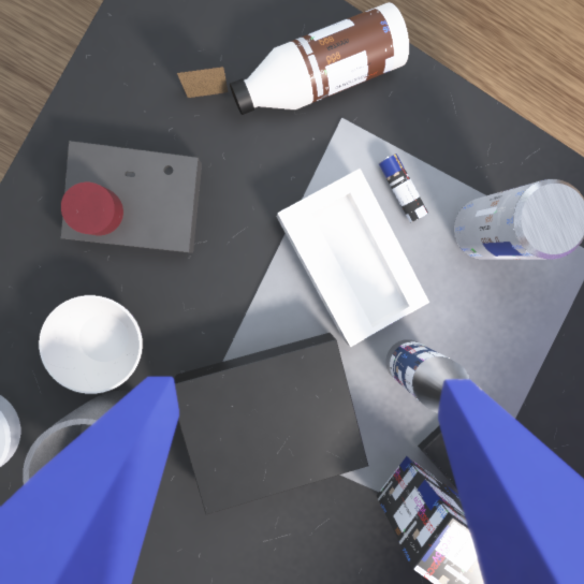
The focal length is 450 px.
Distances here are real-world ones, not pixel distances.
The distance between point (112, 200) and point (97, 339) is 147 mm.
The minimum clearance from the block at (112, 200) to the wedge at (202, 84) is 64 mm.
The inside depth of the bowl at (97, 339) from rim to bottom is 35 mm.
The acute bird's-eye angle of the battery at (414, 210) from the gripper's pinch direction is 60°.
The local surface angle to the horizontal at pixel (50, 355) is 70°.
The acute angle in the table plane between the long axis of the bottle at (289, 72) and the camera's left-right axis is 23°.
